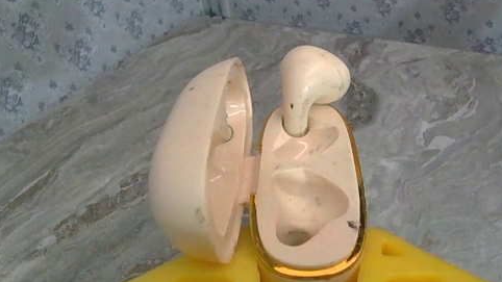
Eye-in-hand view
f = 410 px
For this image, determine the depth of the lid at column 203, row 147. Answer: 0.073 meters.
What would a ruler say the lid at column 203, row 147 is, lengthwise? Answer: 0.039 meters.
